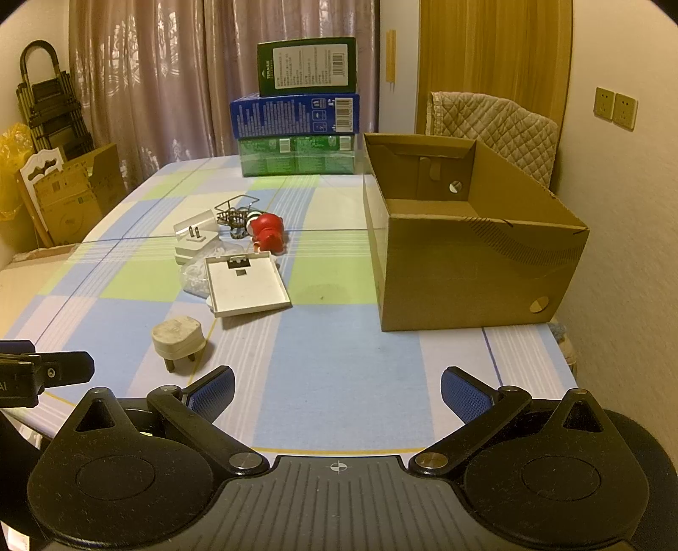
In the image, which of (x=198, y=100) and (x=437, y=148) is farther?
(x=198, y=100)

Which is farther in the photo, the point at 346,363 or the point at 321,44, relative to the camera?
the point at 321,44

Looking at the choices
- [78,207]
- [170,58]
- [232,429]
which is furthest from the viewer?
[170,58]

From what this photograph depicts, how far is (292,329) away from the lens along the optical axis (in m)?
0.334

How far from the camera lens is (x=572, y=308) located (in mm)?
807

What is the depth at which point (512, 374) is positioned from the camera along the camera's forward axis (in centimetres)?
27.5

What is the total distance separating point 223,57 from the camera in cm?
121.3

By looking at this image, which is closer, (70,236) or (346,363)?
(346,363)

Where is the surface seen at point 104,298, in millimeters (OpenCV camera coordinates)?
(-346, 7, 377)

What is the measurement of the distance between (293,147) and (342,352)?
0.516m

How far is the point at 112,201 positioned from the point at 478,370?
4.961ft

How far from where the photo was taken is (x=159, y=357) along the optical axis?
0.300 m

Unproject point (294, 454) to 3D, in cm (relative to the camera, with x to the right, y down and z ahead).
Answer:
(-3.5, 12.8, 22.7)

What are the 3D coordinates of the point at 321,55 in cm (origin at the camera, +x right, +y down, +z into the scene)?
(-3.3, -47.6, 50.5)

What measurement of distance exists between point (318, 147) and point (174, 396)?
0.657 m

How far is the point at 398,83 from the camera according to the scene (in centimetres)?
91.6

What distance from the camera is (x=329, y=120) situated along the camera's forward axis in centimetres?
59.9

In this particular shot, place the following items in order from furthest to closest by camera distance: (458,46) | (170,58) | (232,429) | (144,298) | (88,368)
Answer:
(170,58) → (458,46) → (144,298) → (232,429) → (88,368)

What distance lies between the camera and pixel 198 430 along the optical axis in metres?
0.064

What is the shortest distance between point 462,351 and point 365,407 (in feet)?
0.385

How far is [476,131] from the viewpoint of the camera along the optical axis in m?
0.731

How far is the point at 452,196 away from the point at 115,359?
607 millimetres

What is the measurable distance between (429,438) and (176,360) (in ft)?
0.843
